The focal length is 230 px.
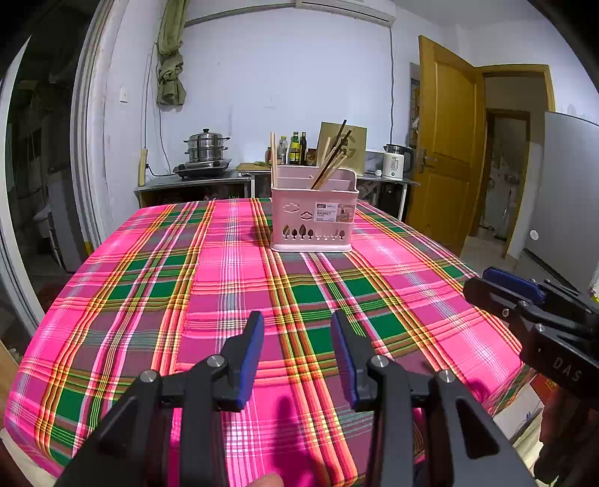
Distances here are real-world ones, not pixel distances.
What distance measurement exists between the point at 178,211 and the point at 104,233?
0.742 meters

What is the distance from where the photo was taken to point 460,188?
4.978 feet

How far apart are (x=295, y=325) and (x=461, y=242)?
2.243 m

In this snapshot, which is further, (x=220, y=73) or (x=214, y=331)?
(x=220, y=73)

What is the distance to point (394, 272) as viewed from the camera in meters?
0.347

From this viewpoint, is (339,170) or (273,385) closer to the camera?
(273,385)

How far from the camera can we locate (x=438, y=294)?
11.60 inches

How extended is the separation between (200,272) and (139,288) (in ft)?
0.320

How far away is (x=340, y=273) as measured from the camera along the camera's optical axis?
0.336 meters

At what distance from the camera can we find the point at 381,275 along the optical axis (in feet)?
1.095

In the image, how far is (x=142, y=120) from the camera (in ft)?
3.217

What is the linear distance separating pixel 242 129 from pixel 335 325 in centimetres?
171.8

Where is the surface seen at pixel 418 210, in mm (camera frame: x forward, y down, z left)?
(1517, -350, -911)

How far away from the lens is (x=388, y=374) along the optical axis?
6.6cm

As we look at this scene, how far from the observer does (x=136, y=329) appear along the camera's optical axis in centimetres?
20.6

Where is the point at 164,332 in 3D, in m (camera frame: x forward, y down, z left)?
(0.210, 0.081, 0.141)

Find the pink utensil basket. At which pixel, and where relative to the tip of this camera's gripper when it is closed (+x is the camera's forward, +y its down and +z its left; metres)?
[313, 218], offset (0.243, -0.098, -0.029)
